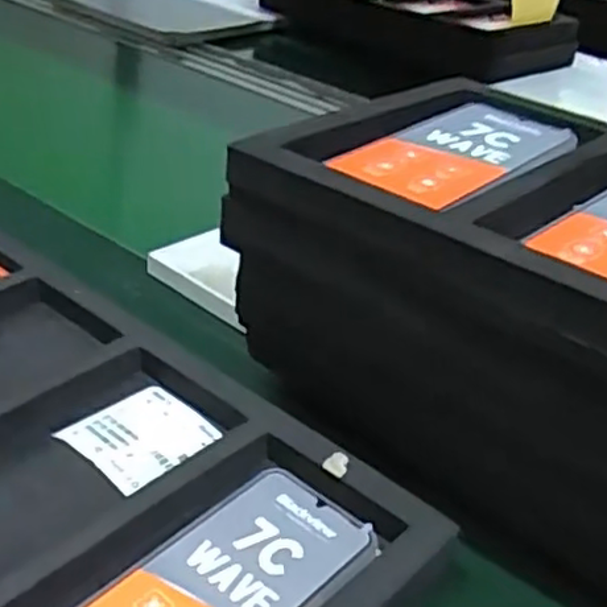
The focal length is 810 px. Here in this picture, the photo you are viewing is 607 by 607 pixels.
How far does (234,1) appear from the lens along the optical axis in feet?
4.524

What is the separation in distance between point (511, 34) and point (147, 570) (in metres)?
0.999

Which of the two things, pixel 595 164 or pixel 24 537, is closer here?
pixel 24 537

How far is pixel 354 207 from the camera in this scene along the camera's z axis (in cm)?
38.3

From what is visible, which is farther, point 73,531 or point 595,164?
point 595,164

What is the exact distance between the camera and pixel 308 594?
369 mm

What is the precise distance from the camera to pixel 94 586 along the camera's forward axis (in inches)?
14.47

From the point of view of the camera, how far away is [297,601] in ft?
1.198

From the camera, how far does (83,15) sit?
4.280ft

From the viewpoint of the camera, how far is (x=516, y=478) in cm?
40.5

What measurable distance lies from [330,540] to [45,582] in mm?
139

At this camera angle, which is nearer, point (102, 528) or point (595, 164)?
point (102, 528)

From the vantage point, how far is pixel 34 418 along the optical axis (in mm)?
473

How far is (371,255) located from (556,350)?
99 millimetres

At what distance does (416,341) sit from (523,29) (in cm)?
92.0

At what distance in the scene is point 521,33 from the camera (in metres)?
1.200

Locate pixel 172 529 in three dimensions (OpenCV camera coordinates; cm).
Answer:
(-6.7, 11.6, 40.1)

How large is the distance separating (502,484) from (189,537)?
16.5 centimetres

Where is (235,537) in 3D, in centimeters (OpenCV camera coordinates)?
(-3.5, 12.0, 40.0)

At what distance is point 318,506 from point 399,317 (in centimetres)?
10.8

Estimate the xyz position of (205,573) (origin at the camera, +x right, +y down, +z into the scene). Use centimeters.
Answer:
(-4.8, 13.2, 37.9)
